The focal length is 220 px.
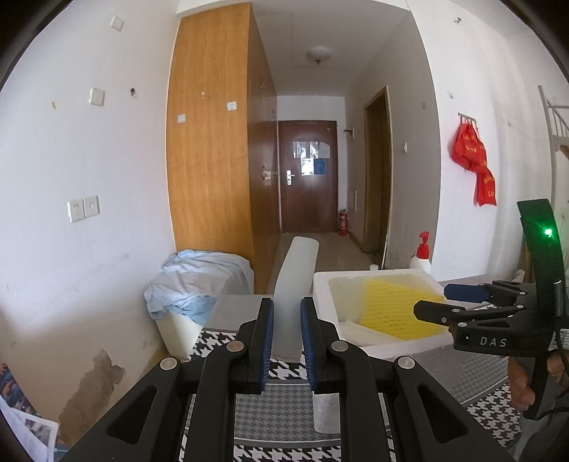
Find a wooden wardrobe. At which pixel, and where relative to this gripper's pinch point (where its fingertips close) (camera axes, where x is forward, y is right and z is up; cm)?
[210, 142], offset (109.4, -48.3, 70.2)

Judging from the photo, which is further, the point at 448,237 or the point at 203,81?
the point at 448,237

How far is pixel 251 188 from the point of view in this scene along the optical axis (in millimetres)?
1385

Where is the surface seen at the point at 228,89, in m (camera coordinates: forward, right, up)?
(1.104, -0.370, 1.013)

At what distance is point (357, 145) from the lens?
2.862 metres

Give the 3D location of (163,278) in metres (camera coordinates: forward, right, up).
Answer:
(1.151, -0.728, -0.183)

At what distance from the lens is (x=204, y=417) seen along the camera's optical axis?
0.043 m

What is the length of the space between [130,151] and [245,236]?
35.64 inches

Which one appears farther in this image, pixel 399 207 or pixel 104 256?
pixel 399 207

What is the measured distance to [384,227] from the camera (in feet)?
7.612

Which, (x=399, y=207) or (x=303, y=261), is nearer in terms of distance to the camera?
(x=303, y=261)

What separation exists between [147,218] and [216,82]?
979 millimetres

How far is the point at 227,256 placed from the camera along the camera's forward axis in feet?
4.575

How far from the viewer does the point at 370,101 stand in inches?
81.72

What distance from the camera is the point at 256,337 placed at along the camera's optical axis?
0.278 ft

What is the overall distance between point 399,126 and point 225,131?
59.34 inches

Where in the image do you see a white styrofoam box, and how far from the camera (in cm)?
[324, 295], 25.4 cm

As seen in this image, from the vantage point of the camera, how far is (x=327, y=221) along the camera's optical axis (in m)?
3.903

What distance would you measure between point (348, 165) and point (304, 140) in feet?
2.859
